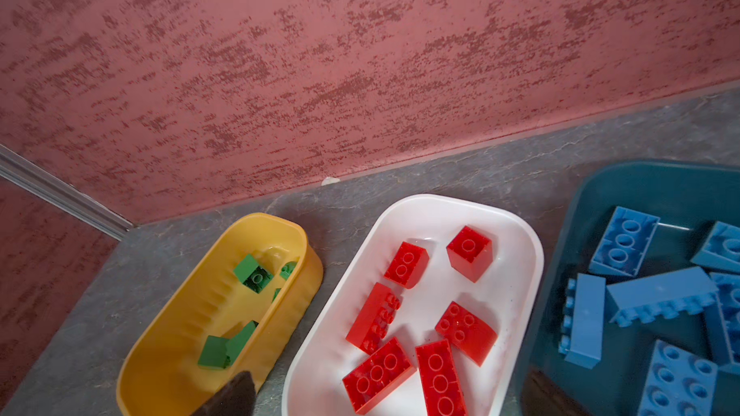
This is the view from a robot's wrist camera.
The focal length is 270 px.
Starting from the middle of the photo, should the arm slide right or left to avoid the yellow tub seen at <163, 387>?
Right
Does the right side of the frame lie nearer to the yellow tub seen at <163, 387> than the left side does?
No
